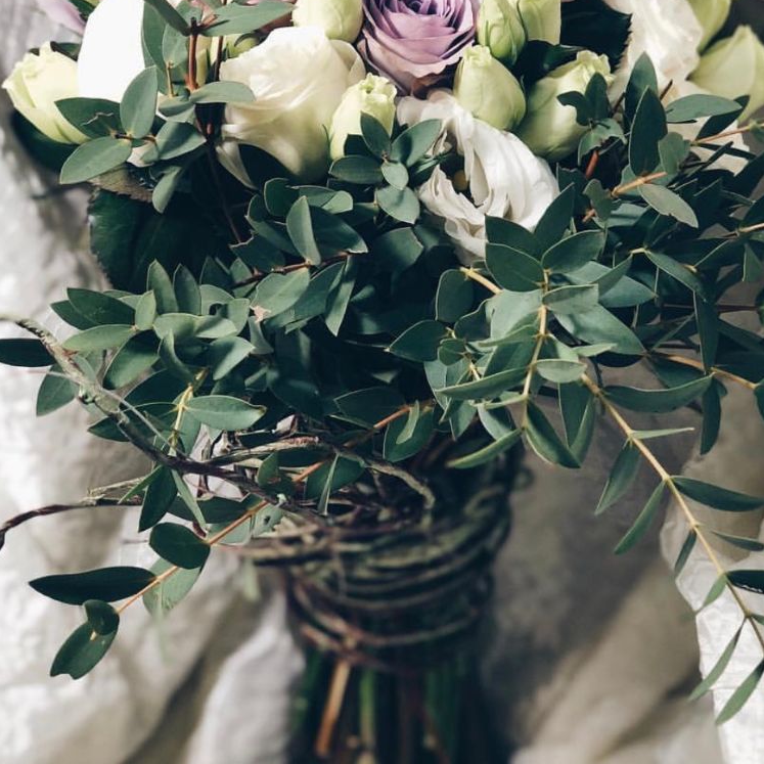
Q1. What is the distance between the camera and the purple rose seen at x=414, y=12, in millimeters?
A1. 603

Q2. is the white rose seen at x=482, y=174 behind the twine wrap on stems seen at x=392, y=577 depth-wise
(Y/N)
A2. N

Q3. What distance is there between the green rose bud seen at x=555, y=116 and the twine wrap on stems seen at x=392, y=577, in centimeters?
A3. 23.0

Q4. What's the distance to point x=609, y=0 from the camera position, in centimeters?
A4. 64.9

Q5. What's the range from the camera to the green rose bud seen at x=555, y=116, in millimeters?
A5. 602

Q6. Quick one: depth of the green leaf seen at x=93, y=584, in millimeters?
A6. 570

